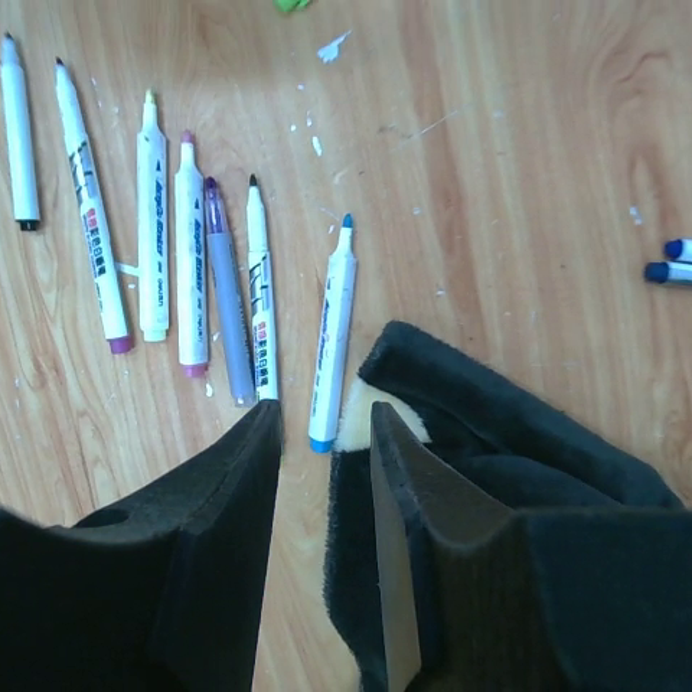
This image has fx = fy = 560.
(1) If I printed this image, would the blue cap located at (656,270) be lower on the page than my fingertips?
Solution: no
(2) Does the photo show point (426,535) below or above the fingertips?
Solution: below
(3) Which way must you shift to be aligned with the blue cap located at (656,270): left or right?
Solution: right
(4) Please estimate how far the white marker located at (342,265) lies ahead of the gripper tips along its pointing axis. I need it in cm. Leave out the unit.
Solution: 10.9
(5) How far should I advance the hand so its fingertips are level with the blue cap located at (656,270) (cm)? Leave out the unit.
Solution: 11.2
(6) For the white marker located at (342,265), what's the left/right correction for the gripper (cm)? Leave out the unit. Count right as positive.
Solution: 0.3
